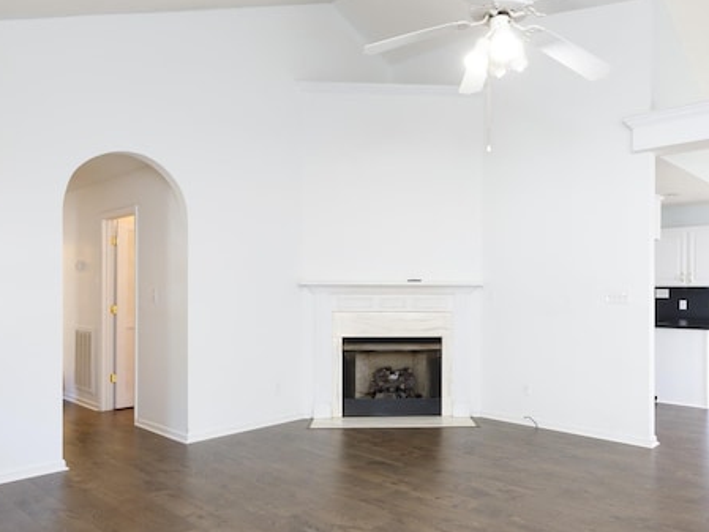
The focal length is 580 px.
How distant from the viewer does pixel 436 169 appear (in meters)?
5.75

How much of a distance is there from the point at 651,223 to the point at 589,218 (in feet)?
1.73

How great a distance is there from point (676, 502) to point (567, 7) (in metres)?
2.82

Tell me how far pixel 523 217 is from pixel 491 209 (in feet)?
1.21

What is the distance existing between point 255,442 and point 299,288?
1541 mm

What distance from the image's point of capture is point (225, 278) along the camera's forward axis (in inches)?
202

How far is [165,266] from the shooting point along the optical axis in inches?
207

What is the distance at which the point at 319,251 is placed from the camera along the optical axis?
5.72 m

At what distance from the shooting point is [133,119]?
4.65m

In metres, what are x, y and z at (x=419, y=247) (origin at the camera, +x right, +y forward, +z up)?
(0.64, 5.72, 0.18)

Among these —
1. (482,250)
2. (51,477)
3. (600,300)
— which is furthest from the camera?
(482,250)

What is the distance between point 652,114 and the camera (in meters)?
4.36

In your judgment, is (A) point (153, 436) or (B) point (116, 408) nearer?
(A) point (153, 436)

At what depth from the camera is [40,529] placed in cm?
320

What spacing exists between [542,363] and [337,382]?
1.96m

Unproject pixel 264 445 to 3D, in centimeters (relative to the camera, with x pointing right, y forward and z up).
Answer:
(-71, 469, -144)

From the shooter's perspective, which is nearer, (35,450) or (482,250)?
(35,450)

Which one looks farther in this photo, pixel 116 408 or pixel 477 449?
pixel 116 408

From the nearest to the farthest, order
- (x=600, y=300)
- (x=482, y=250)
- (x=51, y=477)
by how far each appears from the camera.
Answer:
(x=51, y=477) → (x=600, y=300) → (x=482, y=250)

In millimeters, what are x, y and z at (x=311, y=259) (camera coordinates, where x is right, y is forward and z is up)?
(-402, 5709, 57)

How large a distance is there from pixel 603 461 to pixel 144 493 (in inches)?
124

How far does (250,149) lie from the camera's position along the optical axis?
17.5 feet

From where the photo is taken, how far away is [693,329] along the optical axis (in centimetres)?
594
